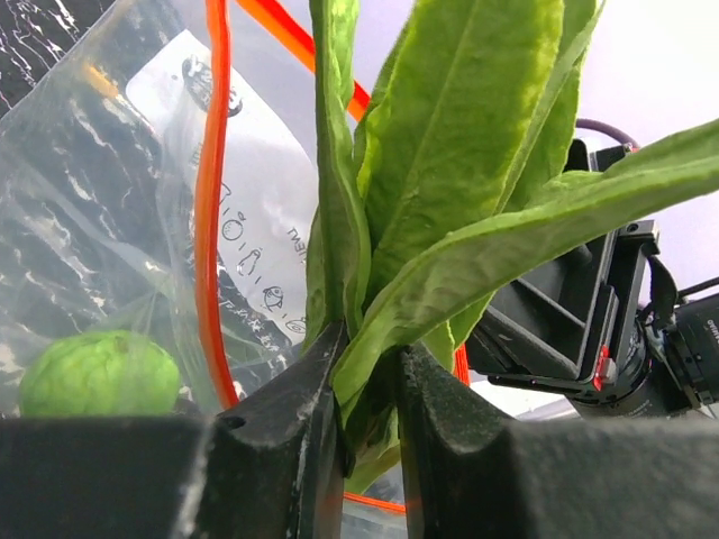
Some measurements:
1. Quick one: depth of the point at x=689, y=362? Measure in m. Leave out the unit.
0.251
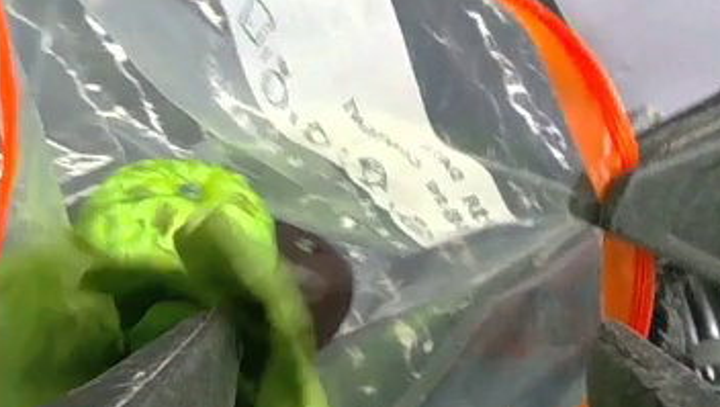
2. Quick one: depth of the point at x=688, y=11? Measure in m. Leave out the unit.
0.720
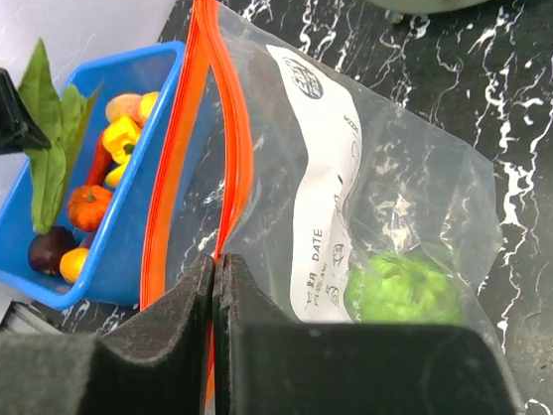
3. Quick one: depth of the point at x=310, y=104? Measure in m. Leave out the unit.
0.199
